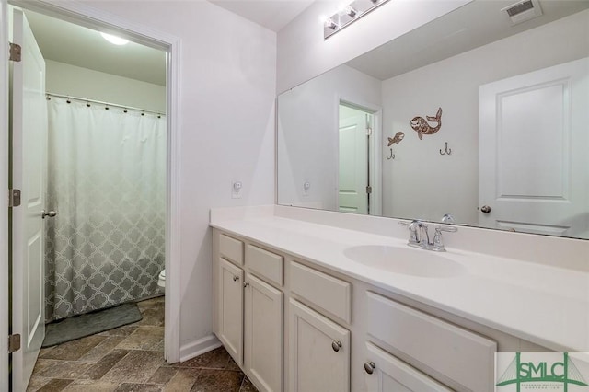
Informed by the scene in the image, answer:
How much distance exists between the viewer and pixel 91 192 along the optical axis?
2.28m

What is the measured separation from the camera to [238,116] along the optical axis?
1882mm

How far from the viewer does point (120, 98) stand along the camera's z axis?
2637mm

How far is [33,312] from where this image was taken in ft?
4.97

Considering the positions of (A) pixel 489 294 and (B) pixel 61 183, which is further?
(B) pixel 61 183

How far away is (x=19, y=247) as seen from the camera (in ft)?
4.18

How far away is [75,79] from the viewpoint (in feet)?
7.90

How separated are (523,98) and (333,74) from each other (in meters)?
1.01

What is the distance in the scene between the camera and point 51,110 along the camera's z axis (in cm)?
213

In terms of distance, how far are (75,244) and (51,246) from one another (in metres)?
0.15

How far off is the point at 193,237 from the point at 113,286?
1.34 metres

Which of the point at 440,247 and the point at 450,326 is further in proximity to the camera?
the point at 440,247

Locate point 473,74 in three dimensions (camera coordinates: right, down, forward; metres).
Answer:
(0.78, -0.53, 1.12)

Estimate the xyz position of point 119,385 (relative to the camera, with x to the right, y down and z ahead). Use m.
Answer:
(-0.97, 1.05, 1.42)

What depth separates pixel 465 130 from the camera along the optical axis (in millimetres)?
1156

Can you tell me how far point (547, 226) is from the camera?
0.92 metres

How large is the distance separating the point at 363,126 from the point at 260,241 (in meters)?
0.93

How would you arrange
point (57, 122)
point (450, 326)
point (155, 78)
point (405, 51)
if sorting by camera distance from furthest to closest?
point (155, 78), point (57, 122), point (405, 51), point (450, 326)

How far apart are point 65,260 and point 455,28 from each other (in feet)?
10.2

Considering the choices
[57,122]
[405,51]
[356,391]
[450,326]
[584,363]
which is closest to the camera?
[584,363]

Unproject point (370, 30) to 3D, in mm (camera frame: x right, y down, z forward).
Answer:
(425, -925, 1434)

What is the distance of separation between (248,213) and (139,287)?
1517 millimetres
